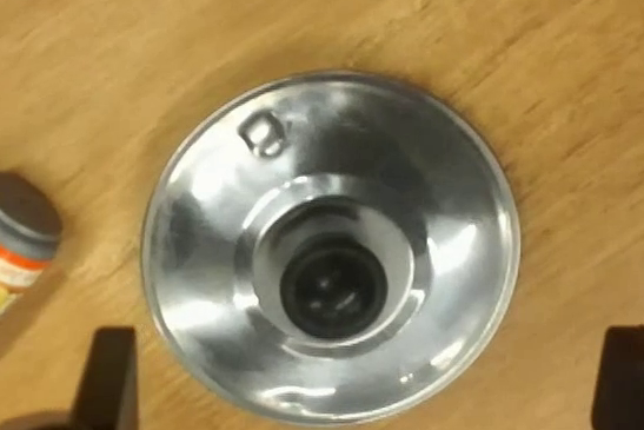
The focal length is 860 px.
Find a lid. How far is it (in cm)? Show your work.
Pixel: (334, 224)
Endpoints: (201, 378), (460, 119)
Size in the image = √((460 − 201)² + (378 − 119)²) = 366 px
Physical size ≈ 9.0 cm
Depth = focal length × physical size ÷ size in the image = 860 × 9.0 ÷ 366 = 21.1 cm
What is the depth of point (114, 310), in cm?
23.3
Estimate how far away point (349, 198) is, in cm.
19.8
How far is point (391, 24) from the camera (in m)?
0.21
